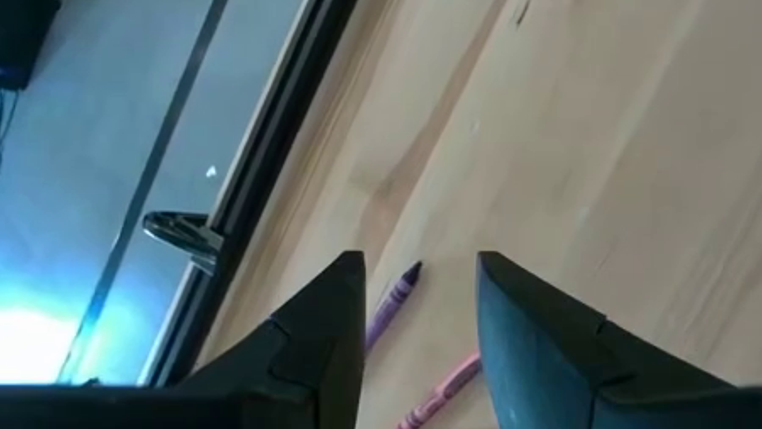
how much left or right till im lined up with the red crayon at pixel (468, 368)
Use centimetres.
3.4 centimeters right.

Q: how far are the fingertips from the purple crayon at pixel (400, 290) in centimetres?
18.9 centimeters.

Vertically, in the tool's frame, how far is it from the tool tip's line to the red crayon at pixel (468, 368) in centimetres?
12.2 centimeters down.

